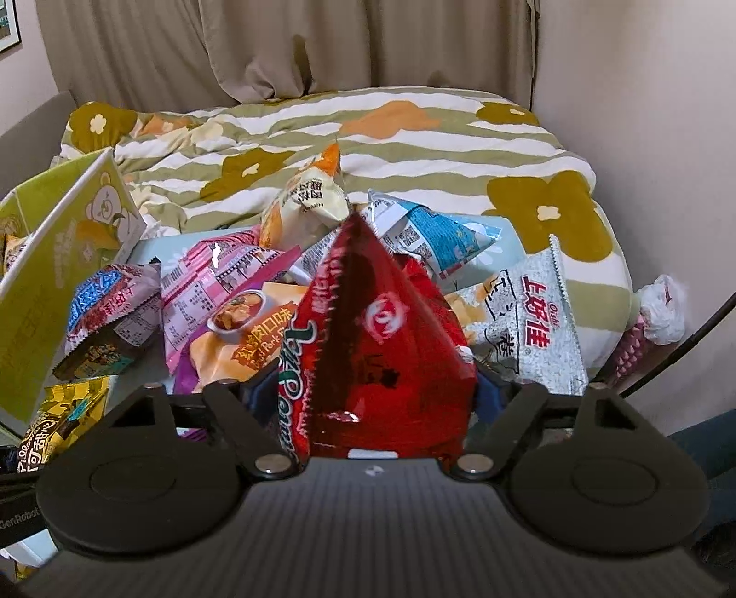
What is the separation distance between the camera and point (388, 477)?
5.4 centimetres

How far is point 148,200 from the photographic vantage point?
29.14 inches

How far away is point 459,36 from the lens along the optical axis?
1022mm

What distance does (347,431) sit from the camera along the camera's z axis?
0.320 ft

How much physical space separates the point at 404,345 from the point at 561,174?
0.718m

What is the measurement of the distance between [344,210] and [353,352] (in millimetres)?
153

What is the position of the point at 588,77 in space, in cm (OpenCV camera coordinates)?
(64.8, -62.0, 72.8)

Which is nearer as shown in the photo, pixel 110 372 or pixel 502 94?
pixel 110 372

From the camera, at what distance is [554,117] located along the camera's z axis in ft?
3.285

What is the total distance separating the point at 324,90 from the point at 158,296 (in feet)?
4.147

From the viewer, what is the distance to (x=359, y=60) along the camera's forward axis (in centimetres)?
113.1

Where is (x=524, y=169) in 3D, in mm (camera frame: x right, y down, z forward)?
(347, -264, 691)

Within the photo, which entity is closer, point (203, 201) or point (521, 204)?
point (521, 204)

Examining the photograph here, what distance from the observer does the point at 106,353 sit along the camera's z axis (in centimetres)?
19.7

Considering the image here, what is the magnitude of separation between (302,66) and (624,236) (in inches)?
49.03

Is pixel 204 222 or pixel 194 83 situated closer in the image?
pixel 204 222

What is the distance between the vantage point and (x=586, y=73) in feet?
2.396

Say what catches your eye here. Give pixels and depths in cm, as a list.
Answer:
- red bag [382,350]: 9.7 cm
